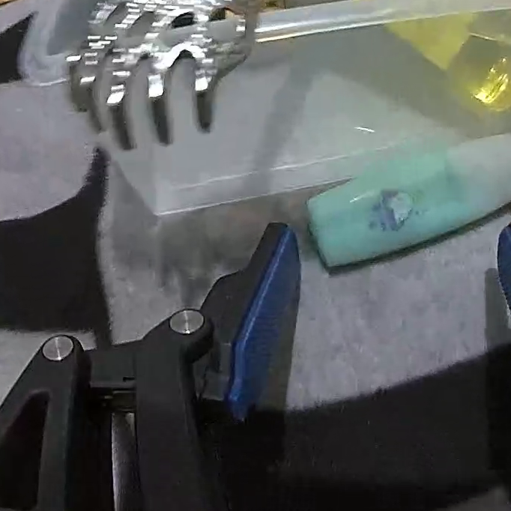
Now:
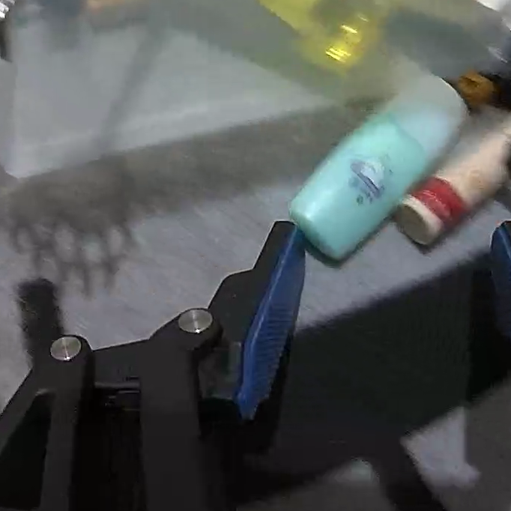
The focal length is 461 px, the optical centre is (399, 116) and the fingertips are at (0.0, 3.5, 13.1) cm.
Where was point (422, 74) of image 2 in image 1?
out of view
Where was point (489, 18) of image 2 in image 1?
out of view
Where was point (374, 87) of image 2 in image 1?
out of view
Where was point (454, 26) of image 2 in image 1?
out of view
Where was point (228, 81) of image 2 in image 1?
[378, 122]
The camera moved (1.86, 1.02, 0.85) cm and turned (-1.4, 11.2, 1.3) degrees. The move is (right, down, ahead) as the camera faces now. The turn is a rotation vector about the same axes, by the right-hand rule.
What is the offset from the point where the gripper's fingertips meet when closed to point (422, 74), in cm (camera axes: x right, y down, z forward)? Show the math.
Same point in image 1: out of view, so can't triangulate
Depth by eye: about 16.2 cm
Right of the camera = (x - centre x) * depth / focal length = (422 - 399) * 16.2 / 461 = 0.8 cm
Down from the camera = (y - centre y) * depth / focal length = (74 - 116) * 16.2 / 461 = -1.5 cm
From the fingertips = (right, down, depth) - fingertips = (0.8, -1.5, 16.2) - (0.0, 3.5, 13.1) = (0.8, -5.0, 3.1) cm
Would closing now pinch that exact spot? no
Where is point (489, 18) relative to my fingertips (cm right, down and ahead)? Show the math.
Same point in image 1: out of view, so can't triangulate
Depth by eye: about 14.7 cm
Right of the camera = (x - centre x) * depth / focal length = (489 - 399) * 14.7 / 461 = 2.9 cm
Down from the camera = (y - centre y) * depth / focal length = (18 - 116) * 14.7 / 461 = -3.1 cm
From the fingertips = (right, down, depth) - fingertips = (2.9, -3.1, 14.7) - (0.0, 3.5, 13.1) = (2.9, -6.6, 1.6) cm
Would closing now pinch that exact spot? no
